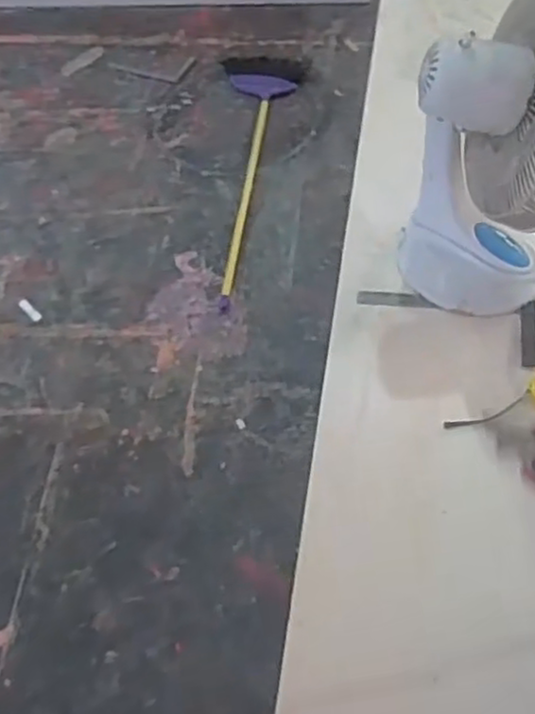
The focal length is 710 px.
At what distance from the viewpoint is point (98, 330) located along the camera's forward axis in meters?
2.10

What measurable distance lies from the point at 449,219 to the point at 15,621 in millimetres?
1295

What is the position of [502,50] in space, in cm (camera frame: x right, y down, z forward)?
(30.0, -39.3, 84.3)

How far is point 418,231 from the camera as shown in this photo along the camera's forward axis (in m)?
1.24

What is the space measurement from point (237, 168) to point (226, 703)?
1.58m

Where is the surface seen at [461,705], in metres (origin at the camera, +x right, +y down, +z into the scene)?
(0.242, 0.423, 0.884)

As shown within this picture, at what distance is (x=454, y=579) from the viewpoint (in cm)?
96.9

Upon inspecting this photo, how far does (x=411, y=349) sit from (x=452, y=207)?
0.25m

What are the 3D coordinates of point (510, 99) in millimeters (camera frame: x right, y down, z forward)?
(321, -341, 875)

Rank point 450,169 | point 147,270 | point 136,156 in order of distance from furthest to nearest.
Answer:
point 136,156 → point 147,270 → point 450,169

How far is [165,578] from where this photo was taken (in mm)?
1695

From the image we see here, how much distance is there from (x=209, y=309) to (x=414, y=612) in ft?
4.15

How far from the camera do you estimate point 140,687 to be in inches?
62.31

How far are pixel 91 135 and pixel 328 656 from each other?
85.11 inches

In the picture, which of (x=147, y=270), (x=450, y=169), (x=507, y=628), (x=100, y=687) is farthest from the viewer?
(x=147, y=270)

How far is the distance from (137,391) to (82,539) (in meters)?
0.39

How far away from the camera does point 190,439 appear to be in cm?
186.2

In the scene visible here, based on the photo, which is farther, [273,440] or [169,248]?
[169,248]

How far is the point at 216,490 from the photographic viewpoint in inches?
70.25

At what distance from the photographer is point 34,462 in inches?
75.21

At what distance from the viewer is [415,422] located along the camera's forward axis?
1.10 m

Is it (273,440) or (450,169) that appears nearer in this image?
(450,169)
